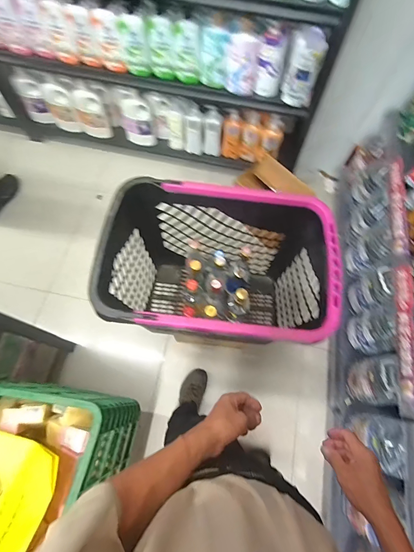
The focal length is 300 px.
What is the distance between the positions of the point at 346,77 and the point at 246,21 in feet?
2.06

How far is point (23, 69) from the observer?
1.41 metres

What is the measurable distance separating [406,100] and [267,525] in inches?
58.04

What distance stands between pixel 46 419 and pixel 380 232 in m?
1.30

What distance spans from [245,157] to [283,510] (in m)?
1.51

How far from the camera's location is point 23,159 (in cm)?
176.3

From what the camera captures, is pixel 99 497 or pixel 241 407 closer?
pixel 99 497

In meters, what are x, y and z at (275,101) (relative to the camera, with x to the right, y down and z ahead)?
(0.293, -0.745, 1.243)

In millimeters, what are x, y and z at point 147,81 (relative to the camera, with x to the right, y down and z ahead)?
(-264, -874, 1322)

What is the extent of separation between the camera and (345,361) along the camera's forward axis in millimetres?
1189

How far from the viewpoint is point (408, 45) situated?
41.79 inches

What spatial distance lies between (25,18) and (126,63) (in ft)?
1.28

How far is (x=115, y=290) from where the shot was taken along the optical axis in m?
0.78

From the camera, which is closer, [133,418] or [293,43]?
[133,418]

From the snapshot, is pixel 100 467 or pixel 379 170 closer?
pixel 100 467

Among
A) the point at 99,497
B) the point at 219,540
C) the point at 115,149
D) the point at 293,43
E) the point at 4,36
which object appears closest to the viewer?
the point at 219,540

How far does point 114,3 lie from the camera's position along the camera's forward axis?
3.688 feet

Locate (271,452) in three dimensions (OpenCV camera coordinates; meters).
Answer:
(0.260, 0.697, 1.210)

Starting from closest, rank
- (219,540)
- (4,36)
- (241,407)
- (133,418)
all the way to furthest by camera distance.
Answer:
(219,540)
(241,407)
(133,418)
(4,36)

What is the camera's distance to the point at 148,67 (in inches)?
47.24

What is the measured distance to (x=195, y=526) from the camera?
296 mm

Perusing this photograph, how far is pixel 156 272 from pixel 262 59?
909 millimetres

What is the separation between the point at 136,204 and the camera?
128.3cm
